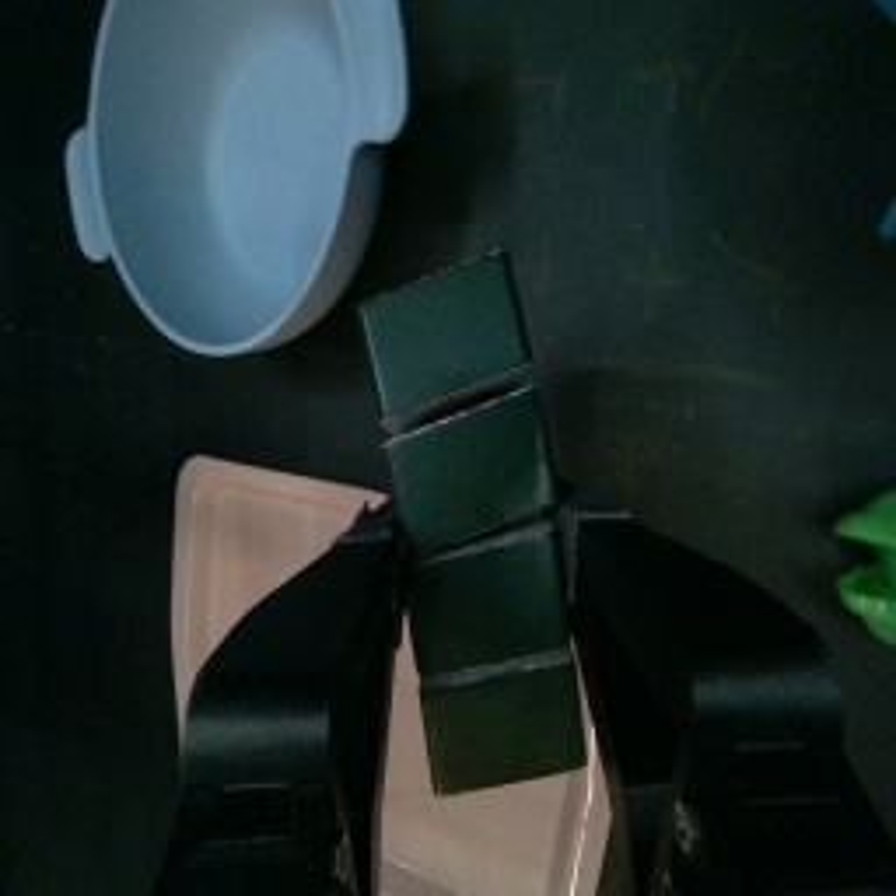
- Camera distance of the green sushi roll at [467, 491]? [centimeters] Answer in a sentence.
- The green sushi roll at [467, 491] sits 12.0 cm from the camera.
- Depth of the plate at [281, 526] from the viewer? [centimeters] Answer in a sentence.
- The depth of the plate at [281, 526] is 24.2 cm.
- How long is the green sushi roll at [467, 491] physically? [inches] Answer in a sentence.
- The overall length of the green sushi roll at [467, 491] works out to 1.3 in.
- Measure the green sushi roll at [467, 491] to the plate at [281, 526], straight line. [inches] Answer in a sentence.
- The straight-line distance between the green sushi roll at [467, 491] and the plate at [281, 526] is 5.8 in.
